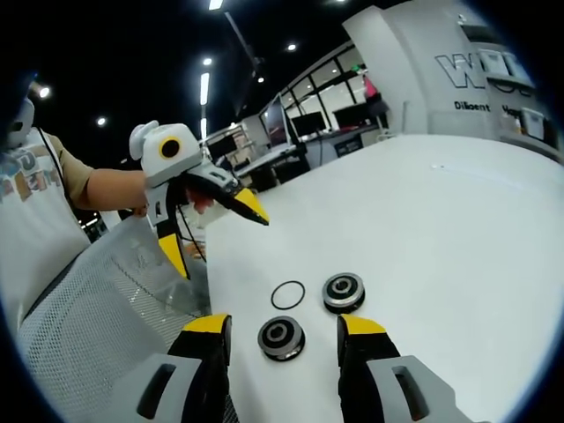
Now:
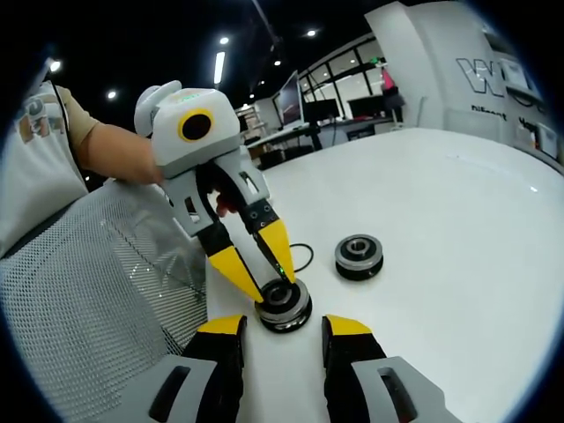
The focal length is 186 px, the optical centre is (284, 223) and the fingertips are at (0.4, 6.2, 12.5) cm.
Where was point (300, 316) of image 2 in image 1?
[296, 347]
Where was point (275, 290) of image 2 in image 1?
[273, 328]
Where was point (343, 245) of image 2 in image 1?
[329, 285]
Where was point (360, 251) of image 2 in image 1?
[344, 290]
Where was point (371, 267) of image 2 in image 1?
[355, 302]
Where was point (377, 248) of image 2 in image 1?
[358, 285]
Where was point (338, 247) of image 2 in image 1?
[325, 286]
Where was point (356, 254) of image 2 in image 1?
[340, 293]
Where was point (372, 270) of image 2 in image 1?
[356, 304]
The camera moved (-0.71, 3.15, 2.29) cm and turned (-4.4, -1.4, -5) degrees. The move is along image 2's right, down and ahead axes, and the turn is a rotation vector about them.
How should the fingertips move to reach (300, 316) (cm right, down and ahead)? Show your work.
In image 1: (296, 347)
Lens distortion: too large to triangulate
Depth ≈ 11.8 cm
Right of the camera ≈ 1.1 cm
Down from the camera ≈ 6.5 cm
Offset = (right, down, depth) - fingertips = (1.1, 6.5, 11.8) - (0.4, 6.2, 12.5) = (0.7, 0.3, -0.7) cm
Between the fingers? yes
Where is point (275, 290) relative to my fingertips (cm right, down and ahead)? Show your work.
In image 1: (273, 328)
Lens distortion: too large to triangulate
Depth ≈ 13.5 cm
Right of the camera ≈ -0.7 cm
Down from the camera ≈ 5.1 cm
Offset = (right, down, depth) - fingertips = (-0.7, 5.1, 13.5) - (0.4, 6.2, 12.5) = (-1.1, -1.1, 1.0) cm
Between the fingers? maybe
